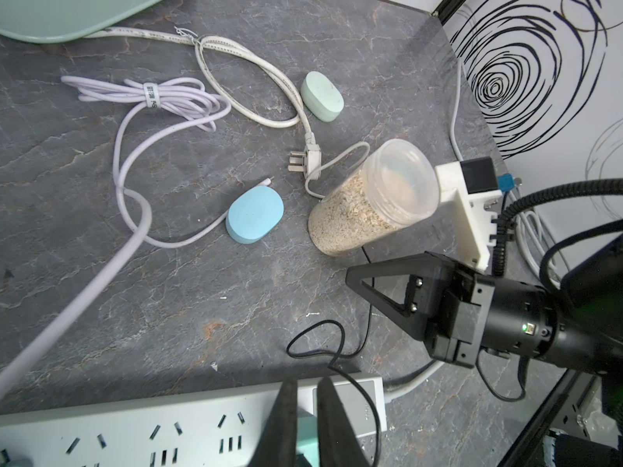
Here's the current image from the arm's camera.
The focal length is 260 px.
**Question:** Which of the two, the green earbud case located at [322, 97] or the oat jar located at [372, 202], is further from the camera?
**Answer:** The green earbud case.

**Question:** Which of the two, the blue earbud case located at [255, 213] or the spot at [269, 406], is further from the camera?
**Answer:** The blue earbud case located at [255, 213].

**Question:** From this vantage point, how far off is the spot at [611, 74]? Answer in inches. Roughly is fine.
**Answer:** Around 18 inches.

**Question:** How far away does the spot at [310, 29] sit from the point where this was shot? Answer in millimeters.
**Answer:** Around 396 millimeters.

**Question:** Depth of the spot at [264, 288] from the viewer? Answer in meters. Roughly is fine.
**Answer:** Around 0.26 meters.

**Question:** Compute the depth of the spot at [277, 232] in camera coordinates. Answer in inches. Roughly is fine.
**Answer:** Around 11 inches.

